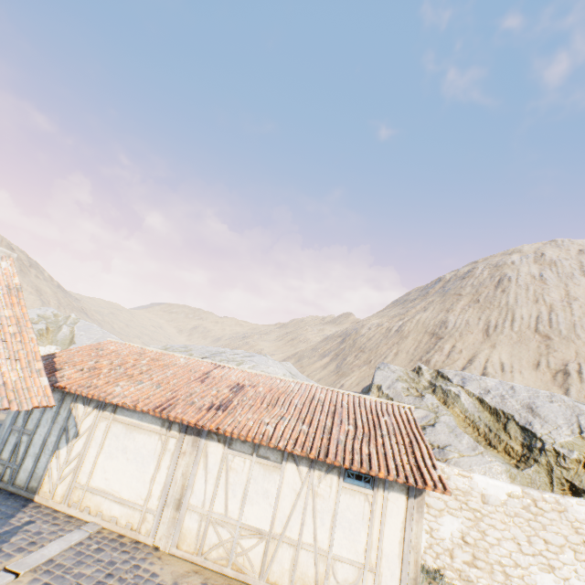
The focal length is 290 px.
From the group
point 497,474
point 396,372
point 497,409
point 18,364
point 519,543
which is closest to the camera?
point 18,364

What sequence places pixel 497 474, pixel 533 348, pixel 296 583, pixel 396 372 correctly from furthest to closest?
pixel 533 348 → pixel 396 372 → pixel 497 474 → pixel 296 583

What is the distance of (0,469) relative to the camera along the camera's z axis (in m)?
8.32

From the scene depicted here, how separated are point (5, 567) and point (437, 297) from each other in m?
70.1

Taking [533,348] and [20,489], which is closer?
[20,489]

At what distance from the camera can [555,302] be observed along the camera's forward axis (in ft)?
147

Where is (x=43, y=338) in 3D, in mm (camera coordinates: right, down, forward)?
(-22646, 4197, 26594)

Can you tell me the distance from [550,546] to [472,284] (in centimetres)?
6071

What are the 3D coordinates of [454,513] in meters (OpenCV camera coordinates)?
(4.99, 6.79, 8.99)

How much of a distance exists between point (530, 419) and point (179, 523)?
14389mm

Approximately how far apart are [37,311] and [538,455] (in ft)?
144

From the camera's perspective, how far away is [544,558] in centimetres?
837

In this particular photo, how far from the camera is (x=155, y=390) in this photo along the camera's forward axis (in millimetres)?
8398

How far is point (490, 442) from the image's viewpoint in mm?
13023

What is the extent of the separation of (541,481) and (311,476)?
32.2 ft

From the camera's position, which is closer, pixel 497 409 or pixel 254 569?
pixel 254 569

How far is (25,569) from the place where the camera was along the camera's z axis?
5.60 metres

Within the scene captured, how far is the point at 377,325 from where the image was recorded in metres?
62.1

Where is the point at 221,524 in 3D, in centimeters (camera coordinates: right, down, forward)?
(-171, 560, 707)

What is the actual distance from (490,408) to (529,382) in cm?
2378

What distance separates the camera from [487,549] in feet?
28.2

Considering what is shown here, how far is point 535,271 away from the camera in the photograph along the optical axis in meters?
55.7

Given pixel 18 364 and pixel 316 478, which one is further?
pixel 316 478
